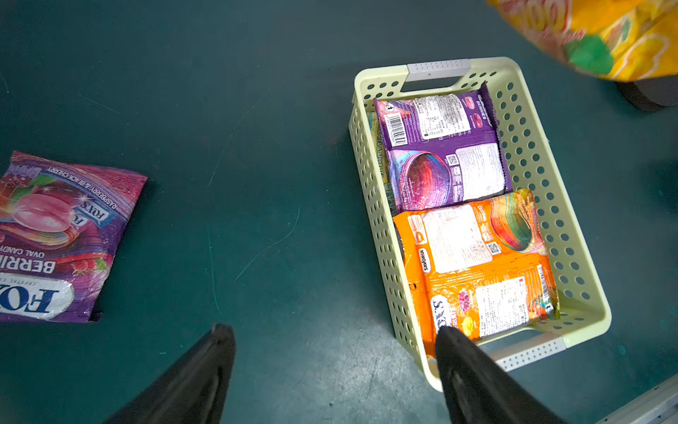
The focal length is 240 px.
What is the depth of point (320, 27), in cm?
35.1
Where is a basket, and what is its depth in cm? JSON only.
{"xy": [584, 320], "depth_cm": 24.4}
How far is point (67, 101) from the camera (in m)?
0.281
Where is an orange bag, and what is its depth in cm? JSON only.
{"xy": [474, 249], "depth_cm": 24.8}
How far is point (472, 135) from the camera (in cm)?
27.2
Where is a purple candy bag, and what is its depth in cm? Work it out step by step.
Location: (448, 168)
Endpoints: (432, 95), (455, 203)
Size in pixels = sqrt((455 - 432)**2 + (203 - 95)**2) = 110 px
Real size ~ 12.0 cm
Depth = focal length * real size / size in pixels = 240 * 12.0 / 110 = 26.2 cm
